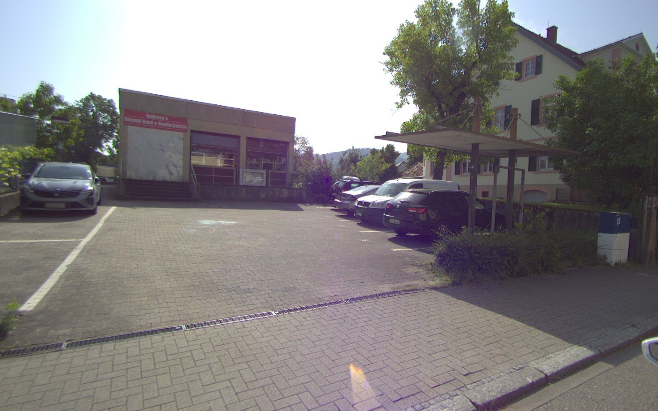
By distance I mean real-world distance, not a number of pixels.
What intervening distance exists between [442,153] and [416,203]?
10106 mm

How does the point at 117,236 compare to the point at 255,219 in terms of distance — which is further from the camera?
the point at 255,219

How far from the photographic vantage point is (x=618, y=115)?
839 cm

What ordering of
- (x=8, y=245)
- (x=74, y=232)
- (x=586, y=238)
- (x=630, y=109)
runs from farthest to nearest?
(x=630, y=109) > (x=586, y=238) > (x=74, y=232) > (x=8, y=245)

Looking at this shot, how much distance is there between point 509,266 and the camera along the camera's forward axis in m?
6.30

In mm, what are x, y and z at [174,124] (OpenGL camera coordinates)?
(-8689, 4432, -18643)

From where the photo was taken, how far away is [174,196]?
15.5 m

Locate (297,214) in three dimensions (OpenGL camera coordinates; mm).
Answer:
(-1267, -235, -12542)

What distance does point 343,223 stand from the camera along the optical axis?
1109 centimetres

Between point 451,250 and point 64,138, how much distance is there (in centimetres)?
1598

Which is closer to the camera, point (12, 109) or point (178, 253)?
point (178, 253)

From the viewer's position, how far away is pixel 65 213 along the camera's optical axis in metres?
9.16

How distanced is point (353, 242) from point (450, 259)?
8.46 ft

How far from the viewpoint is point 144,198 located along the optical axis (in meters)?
14.0

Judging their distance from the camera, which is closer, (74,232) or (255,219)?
(74,232)

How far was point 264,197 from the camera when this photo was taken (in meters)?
19.0

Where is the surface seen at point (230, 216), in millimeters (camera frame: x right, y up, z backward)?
(-3258, -253, -10877)

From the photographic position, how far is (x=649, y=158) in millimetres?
9736

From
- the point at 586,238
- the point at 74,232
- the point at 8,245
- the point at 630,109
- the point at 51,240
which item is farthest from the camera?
the point at 630,109

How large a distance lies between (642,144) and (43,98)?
1994cm

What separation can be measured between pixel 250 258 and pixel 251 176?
44.9 feet

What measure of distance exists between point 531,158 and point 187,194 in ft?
73.3

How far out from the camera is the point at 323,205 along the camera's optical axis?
679 inches
